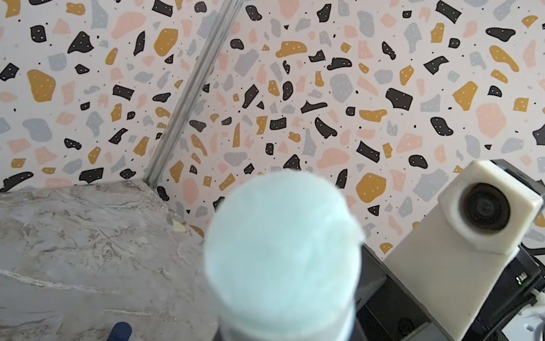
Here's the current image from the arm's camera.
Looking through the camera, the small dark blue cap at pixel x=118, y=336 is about 48.9 centimeters away.
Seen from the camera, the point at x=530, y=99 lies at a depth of 61.9 centimeters.
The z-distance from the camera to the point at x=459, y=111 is 66.9 centimeters.
